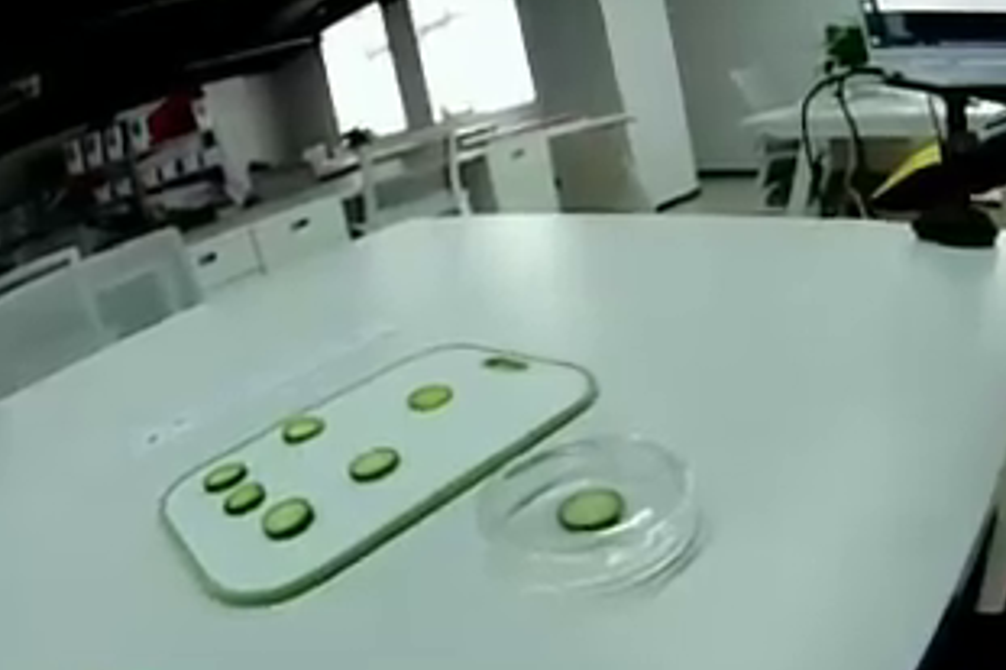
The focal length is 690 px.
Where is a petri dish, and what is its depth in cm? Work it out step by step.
Pixel: (593, 513)
Endpoints: (480, 514), (697, 514)
Size in pixels = 697 − 480 = 217 px
Real size ≈ 11.5 cm
Depth = focal length × real size ÷ size in pixels = 690 × 11.5 ÷ 217 = 36.6 cm
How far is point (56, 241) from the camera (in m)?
4.66
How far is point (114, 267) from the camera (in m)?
1.08
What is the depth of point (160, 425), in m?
0.59
